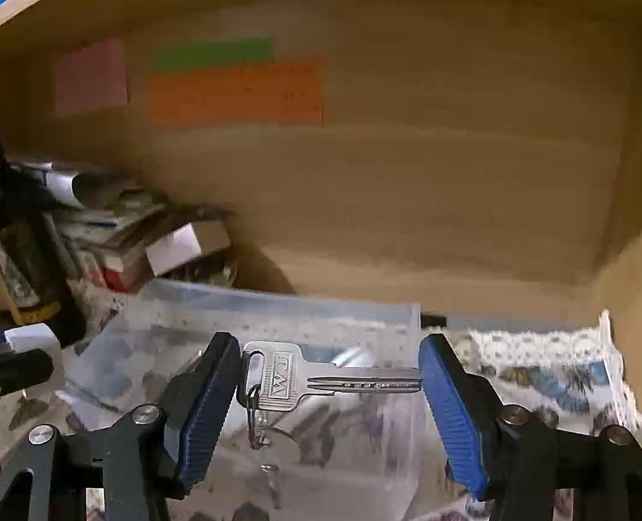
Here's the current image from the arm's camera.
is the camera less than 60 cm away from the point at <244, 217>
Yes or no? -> yes
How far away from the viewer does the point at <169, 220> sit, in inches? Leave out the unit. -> 14
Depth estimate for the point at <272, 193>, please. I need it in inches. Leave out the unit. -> 16
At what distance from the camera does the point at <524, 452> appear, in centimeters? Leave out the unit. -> 6
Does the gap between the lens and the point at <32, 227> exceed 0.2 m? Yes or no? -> yes
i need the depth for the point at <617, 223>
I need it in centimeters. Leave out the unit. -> 29
